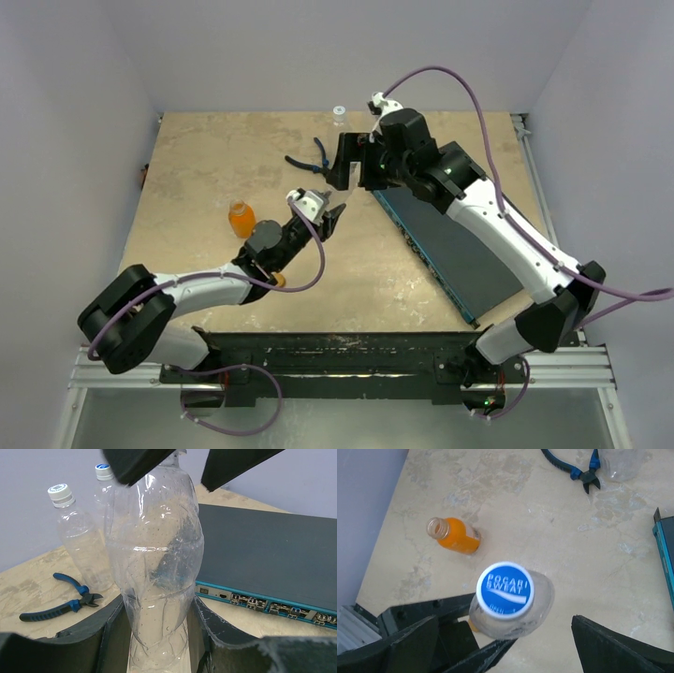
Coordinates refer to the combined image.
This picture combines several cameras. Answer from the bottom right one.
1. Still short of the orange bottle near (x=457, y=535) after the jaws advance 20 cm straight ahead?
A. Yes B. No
A
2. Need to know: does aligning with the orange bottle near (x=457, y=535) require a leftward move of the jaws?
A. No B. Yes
B
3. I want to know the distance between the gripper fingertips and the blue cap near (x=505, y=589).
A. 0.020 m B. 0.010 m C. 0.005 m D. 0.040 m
D
